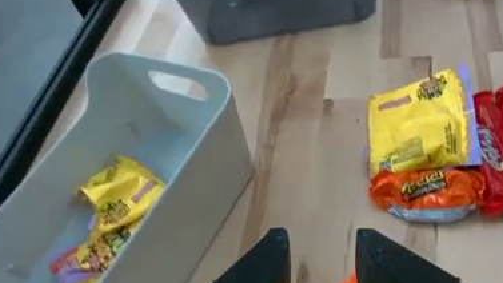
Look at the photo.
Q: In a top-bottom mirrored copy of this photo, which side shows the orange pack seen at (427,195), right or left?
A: right
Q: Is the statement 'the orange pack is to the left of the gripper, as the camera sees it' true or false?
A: false
